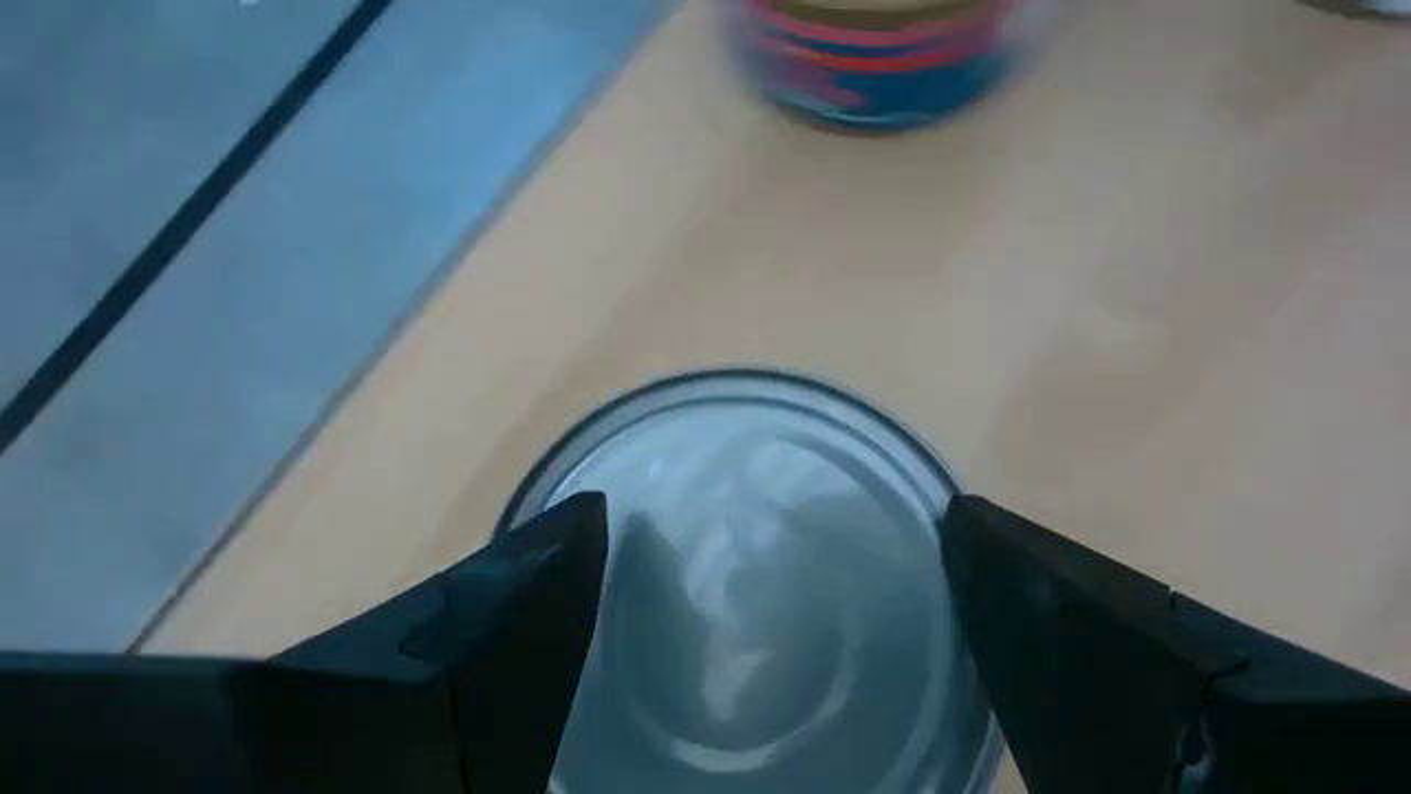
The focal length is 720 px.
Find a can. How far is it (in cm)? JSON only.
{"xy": [874, 65], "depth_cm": 15.0}
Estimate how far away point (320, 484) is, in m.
0.16
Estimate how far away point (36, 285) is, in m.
1.12
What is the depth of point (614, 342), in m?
0.16
